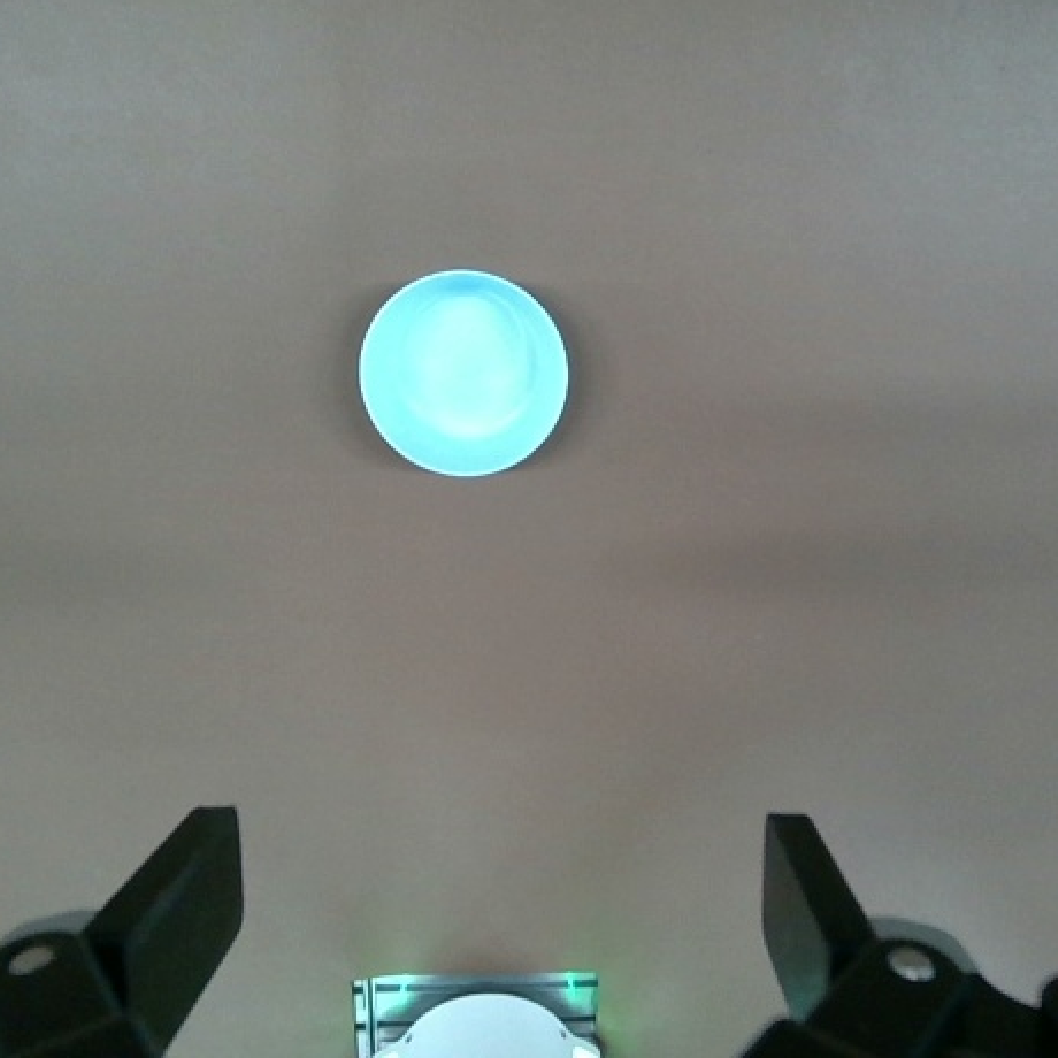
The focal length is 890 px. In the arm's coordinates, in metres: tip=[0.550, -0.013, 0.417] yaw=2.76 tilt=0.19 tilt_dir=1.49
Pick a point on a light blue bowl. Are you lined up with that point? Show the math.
Light blue bowl: at (463, 362)
Going straight down, the gripper lands at: (507, 412)
Gap right in the image ≈ -0.027 m
Gap up in the image ≈ 0.031 m
Image right, in the arm's axes = (cos(yaw), sin(yaw)) = (cos(2.76), sin(2.76)) = (-0.928, 0.372)
Image up, in the arm's axes = (-sin(yaw), cos(yaw)) = (-0.372, -0.928)
Move = gap right · image right + gap up · image up = -0.027 · (-0.928, 0.372) + 0.031 · (-0.372, -0.928) = (0.014, -0.039) m
New position = tip + move = (0.550, -0.013) + (0.014, -0.039) = (0.564, -0.052) m
Length of the move = √(0.014² + (-0.039)²) = 0.041 m
Lined up (within 0.02 m)? 0.041 ≥ 0.02, so no
